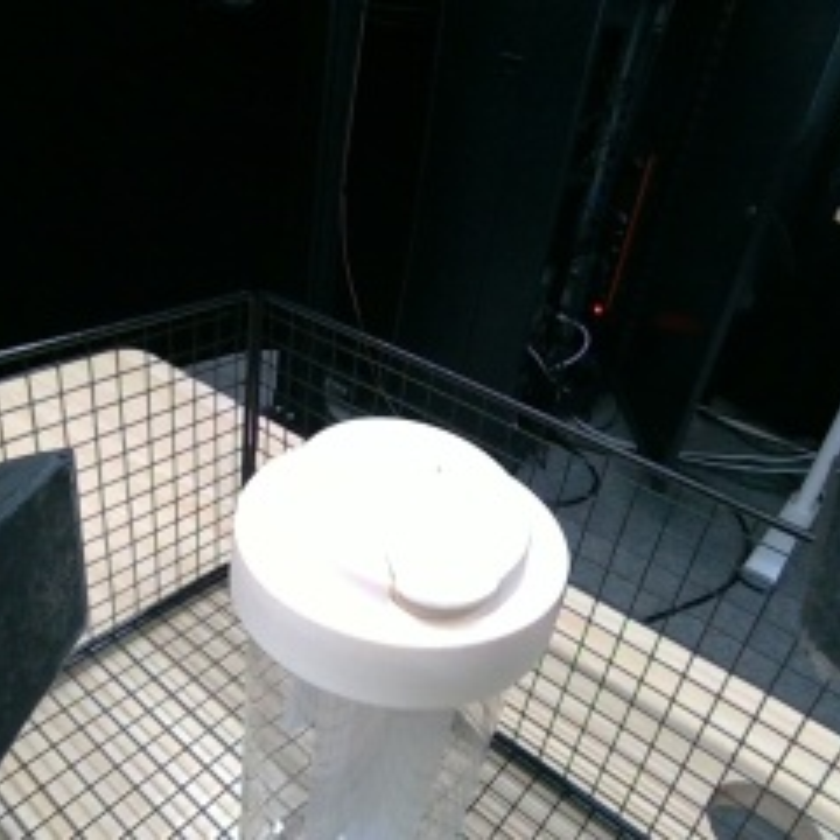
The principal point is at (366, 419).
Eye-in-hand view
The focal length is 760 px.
> Compute the position of the lid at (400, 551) relative to the camera in meters. Axis convention: x right, y down, z forward.
(0.008, 0.029, 0.166)
